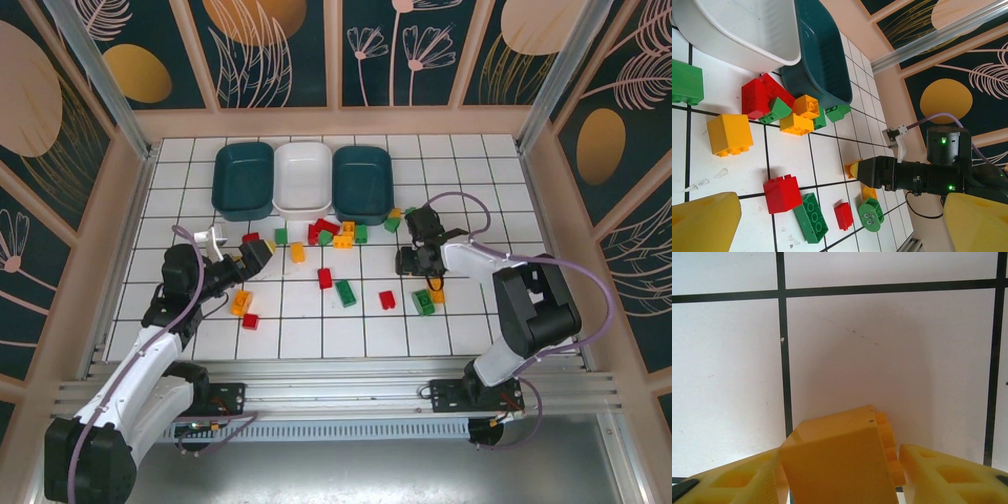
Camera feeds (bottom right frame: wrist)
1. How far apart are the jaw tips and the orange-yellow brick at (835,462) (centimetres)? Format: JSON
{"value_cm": 1.9}
